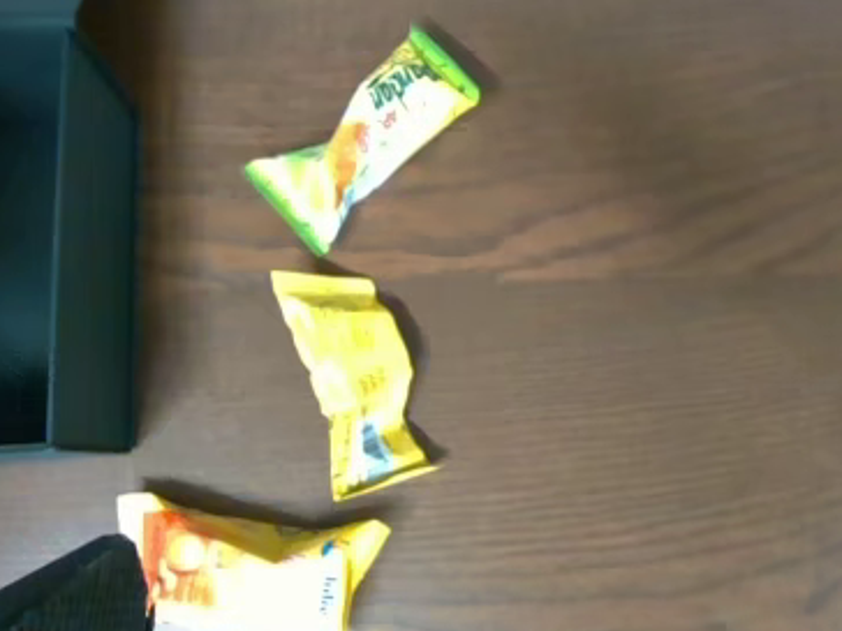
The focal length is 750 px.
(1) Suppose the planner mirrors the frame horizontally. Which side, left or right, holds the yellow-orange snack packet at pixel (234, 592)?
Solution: right
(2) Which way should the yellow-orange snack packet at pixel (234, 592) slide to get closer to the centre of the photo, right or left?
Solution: right
